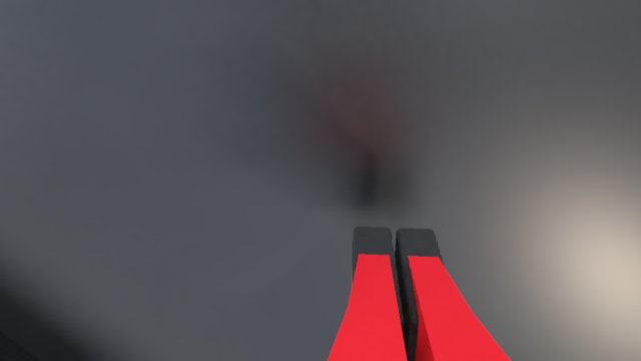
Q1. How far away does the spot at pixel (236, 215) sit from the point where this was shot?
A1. 12.3 cm

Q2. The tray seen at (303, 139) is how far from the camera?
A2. 11.4 cm

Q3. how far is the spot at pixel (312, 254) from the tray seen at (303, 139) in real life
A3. 3.0 cm

